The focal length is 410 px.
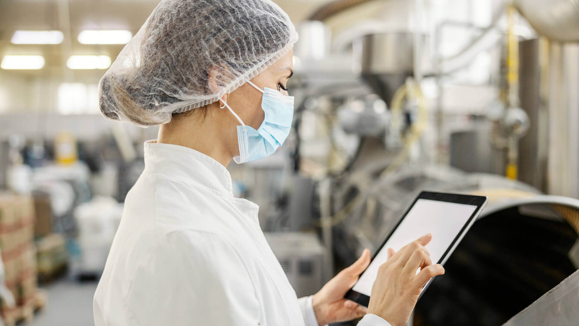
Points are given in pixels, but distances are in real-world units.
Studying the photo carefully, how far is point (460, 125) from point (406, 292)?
15.5ft

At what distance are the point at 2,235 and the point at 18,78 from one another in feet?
5.44

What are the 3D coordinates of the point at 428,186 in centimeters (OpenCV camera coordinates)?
(59, 10, 178)

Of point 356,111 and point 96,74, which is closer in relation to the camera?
point 356,111

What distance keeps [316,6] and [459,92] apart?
209 cm

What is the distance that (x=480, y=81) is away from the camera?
11.3 feet

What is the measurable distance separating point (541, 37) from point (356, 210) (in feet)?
4.18

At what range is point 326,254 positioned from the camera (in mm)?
2605

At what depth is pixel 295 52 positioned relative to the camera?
321 centimetres

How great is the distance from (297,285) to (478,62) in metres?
2.52

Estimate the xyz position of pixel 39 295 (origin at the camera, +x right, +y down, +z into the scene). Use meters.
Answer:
(-1.86, 0.99, 3.08)

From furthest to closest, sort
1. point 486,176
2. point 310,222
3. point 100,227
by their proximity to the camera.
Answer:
point 100,227
point 310,222
point 486,176

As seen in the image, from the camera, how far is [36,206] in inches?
141

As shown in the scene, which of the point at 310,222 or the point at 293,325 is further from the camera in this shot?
the point at 310,222

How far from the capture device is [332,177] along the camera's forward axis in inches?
122

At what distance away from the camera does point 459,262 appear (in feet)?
5.08

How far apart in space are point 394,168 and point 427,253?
2.05 metres

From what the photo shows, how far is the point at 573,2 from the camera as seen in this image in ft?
3.99

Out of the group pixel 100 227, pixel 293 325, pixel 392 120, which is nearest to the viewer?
pixel 293 325

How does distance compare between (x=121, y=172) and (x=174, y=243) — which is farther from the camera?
(x=121, y=172)

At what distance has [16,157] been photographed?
3.58 meters

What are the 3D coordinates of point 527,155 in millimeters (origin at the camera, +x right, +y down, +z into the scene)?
(1154, -36, 2010)

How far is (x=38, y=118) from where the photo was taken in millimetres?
3744
